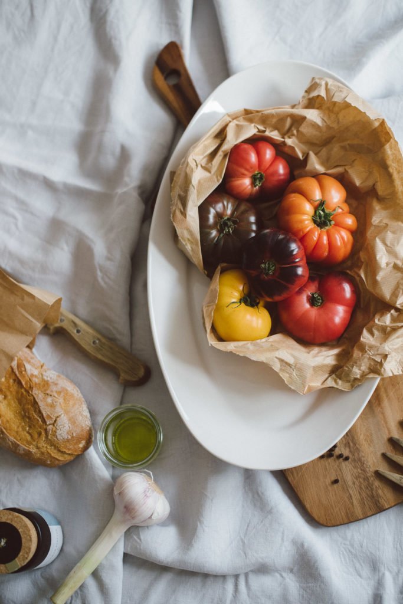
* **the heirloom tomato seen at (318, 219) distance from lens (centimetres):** 80
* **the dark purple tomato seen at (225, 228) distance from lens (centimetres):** 81
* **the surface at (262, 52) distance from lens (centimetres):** 91
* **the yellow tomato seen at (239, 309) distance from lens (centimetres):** 79
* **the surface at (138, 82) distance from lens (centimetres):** 91
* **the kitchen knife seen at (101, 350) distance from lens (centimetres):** 86
